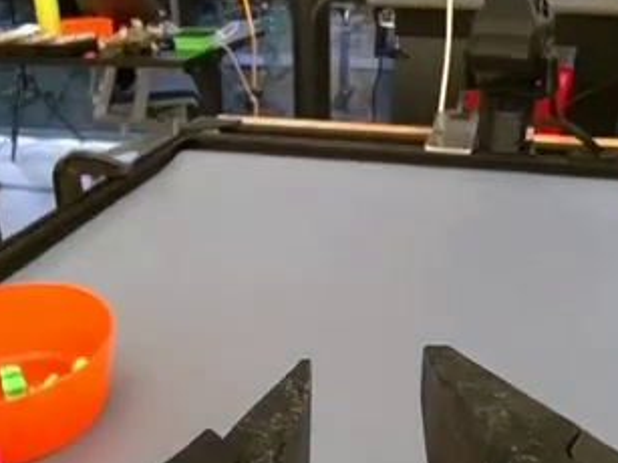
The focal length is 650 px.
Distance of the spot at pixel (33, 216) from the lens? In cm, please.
303.8 cm.
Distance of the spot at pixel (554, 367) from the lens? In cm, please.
37.4 cm.
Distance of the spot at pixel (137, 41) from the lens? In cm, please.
221.7 cm.
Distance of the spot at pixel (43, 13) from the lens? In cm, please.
248.2 cm.
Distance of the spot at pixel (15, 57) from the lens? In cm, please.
220.7 cm.
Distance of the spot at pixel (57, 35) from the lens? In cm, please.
234.6 cm.
